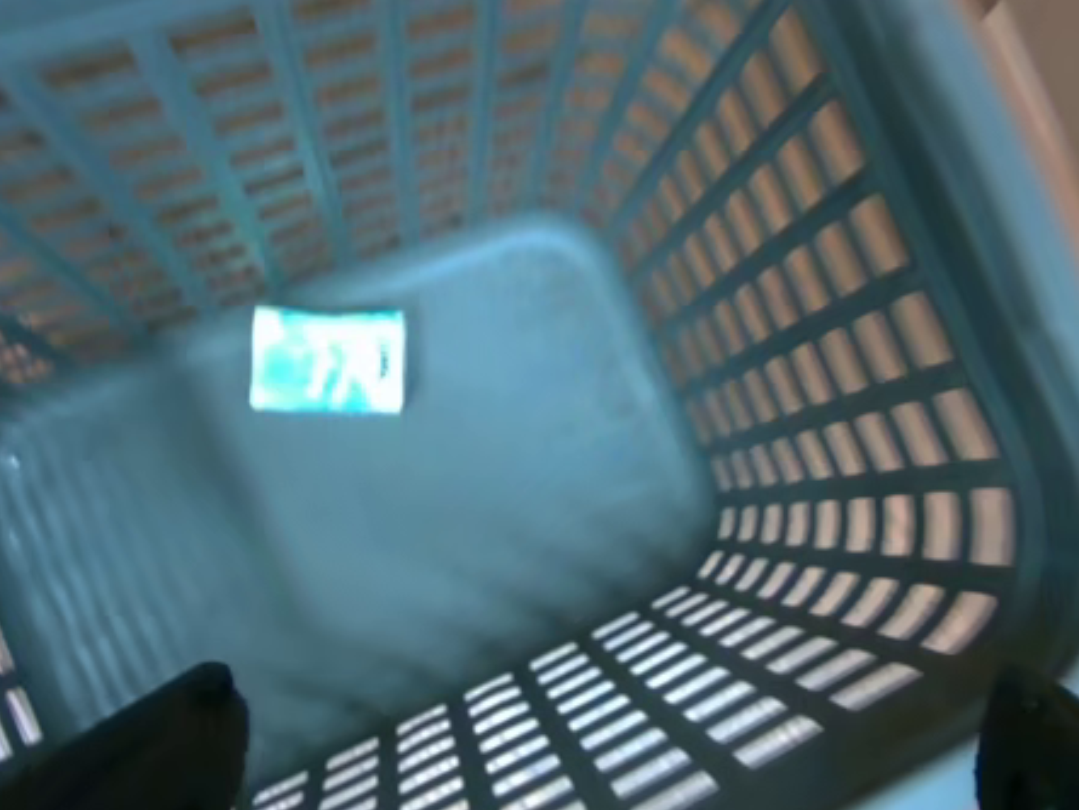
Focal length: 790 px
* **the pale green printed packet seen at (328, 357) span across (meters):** 0.05
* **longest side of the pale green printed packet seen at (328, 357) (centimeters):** 8
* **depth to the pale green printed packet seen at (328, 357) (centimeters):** 41
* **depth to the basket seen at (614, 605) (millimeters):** 431
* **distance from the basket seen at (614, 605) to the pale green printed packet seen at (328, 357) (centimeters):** 20
